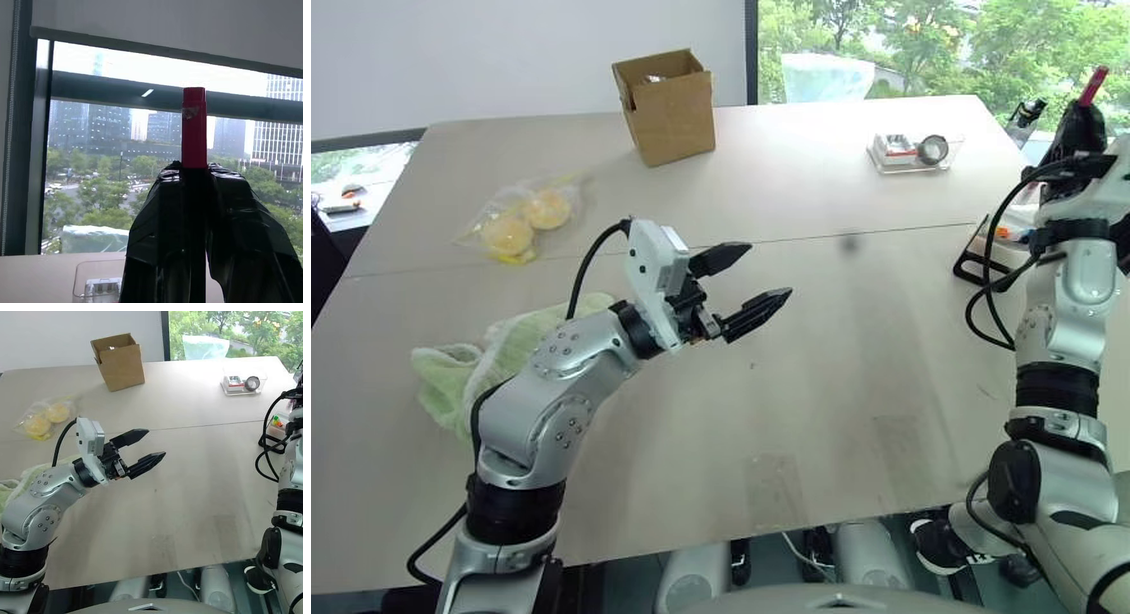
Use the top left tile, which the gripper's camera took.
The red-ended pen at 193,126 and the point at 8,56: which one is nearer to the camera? red-ended pen at 193,126
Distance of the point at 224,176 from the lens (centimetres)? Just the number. 7.9
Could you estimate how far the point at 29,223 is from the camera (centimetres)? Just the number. 71.8
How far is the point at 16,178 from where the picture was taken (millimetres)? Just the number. 671
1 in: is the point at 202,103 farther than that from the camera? yes
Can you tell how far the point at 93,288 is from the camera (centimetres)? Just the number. 42.6
